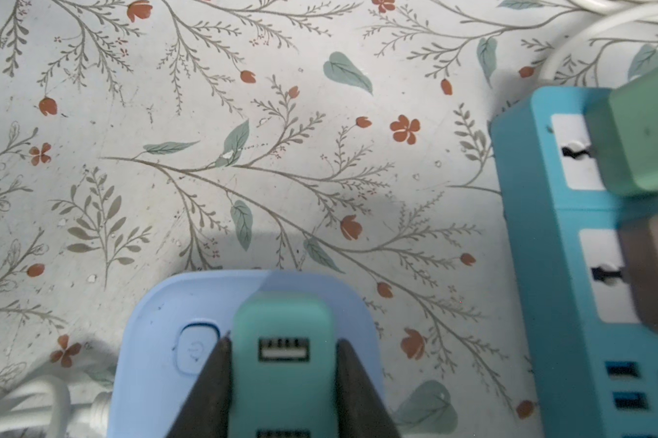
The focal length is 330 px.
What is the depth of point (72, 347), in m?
0.15
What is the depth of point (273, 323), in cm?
8.2
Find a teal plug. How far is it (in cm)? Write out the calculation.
Location: (284, 414)
Opposite edges: (232, 381), (335, 381)
Size in the image = 335 - 232 = 103 px
Physical size: about 2.4 cm
Distance = focal length * physical size / size in the image = 330 * 2.4 / 103 = 7.7 cm
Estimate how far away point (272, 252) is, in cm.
16.1
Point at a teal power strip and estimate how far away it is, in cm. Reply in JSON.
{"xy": [635, 410], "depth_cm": 11.8}
